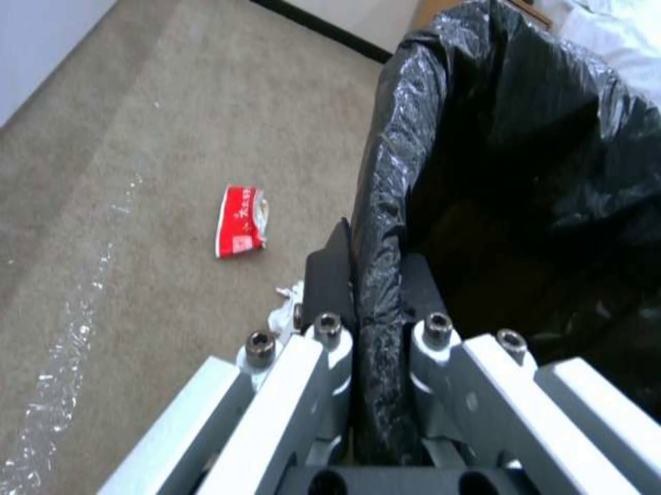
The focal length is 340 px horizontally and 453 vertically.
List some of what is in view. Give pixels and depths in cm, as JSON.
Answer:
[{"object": "red-white snack packet", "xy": [241, 220], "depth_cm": 68.2}]

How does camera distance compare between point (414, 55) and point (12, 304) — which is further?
point (12, 304)

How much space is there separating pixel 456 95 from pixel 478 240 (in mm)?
85

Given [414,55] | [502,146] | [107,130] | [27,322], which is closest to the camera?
[414,55]

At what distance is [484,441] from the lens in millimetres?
74

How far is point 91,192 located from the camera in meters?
0.619

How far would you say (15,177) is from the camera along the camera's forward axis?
0.578 m

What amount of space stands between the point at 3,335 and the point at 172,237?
0.841 feet

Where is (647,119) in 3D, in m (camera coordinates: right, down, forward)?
(0.150, -0.045, 0.157)

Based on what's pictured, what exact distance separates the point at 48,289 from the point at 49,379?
0.377ft

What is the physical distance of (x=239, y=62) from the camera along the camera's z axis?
3.621 feet

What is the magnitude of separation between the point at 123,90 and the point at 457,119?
90.0cm

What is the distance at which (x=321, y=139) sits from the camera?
1.035m

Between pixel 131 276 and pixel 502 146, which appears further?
pixel 131 276

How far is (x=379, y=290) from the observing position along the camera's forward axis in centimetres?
9.6

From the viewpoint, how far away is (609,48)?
111.9 cm

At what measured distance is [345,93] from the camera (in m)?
1.287

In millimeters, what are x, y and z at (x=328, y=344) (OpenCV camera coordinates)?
(0, 20, 90)
